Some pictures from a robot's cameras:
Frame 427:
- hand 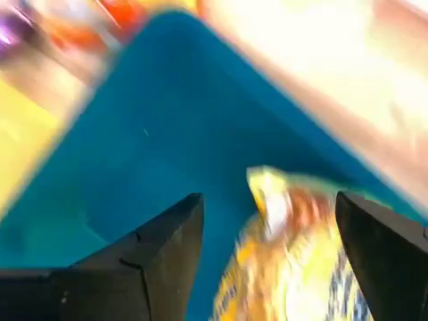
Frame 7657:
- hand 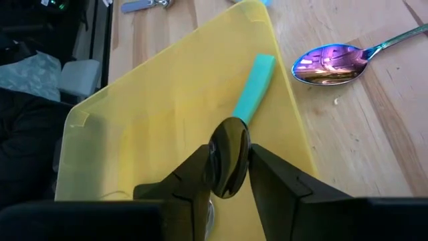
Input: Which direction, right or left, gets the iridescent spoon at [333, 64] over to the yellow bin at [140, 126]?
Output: left
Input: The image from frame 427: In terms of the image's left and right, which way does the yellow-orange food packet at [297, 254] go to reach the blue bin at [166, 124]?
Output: left
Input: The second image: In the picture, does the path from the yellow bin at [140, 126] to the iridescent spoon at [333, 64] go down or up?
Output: up
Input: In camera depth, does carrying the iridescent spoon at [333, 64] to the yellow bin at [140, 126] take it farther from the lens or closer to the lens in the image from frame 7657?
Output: farther
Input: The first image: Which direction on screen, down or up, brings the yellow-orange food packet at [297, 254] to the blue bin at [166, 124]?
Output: up
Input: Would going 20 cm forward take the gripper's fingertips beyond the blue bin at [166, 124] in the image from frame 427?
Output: yes
